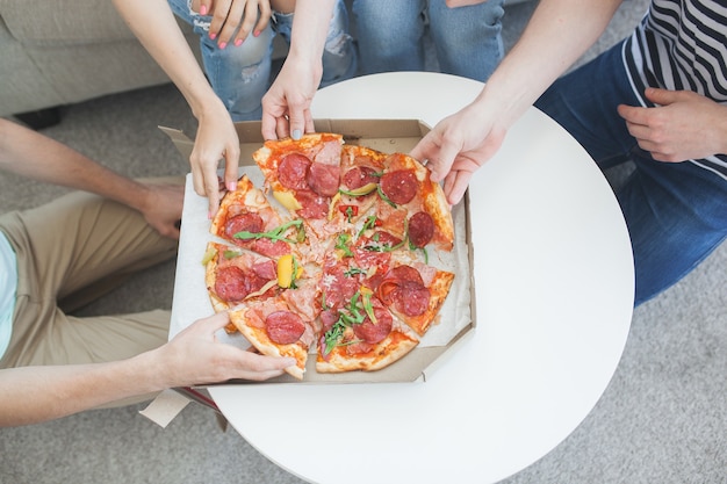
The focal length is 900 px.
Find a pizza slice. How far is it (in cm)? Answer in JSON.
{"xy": [358, 330], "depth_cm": 104.7}
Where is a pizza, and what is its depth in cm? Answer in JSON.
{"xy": [331, 253], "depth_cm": 109.9}
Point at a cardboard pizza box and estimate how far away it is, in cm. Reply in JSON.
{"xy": [353, 134], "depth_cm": 112.2}
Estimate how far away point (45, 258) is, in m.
1.29
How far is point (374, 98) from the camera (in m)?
1.17
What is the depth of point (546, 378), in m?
1.02
